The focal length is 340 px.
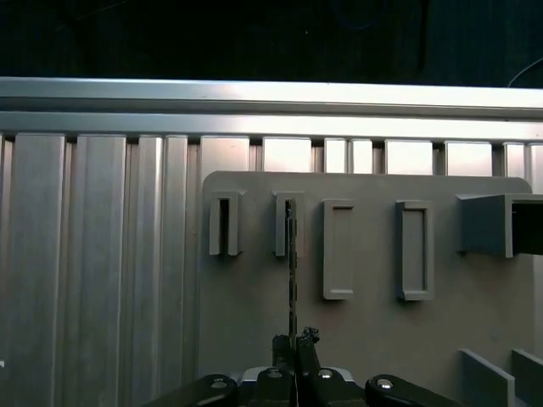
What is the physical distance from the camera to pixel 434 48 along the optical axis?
1.083 meters

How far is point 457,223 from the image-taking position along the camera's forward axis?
21.0 cm

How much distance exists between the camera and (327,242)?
197 mm

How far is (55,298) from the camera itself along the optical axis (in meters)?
0.206

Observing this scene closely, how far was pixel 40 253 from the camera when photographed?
0.679 feet

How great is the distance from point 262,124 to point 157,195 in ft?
0.263

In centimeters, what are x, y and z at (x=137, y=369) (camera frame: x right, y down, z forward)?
(-8.2, 10.0, 20.5)

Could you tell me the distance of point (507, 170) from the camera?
0.716ft

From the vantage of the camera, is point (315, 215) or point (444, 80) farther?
point (444, 80)

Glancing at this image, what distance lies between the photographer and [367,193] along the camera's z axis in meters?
0.209

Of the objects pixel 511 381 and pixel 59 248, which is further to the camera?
pixel 59 248

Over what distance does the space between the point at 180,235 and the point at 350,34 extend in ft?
3.550

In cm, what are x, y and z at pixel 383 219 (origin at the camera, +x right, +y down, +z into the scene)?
(7.0, 0.7, 20.8)

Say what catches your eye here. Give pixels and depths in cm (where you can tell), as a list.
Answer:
- grey tray [247, 322]: 20.5 cm
- memory stick [290, 264]

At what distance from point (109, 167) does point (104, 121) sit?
0.030 m

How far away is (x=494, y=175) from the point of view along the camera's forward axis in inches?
8.67

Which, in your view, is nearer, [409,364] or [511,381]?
[511,381]

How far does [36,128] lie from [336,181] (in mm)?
193
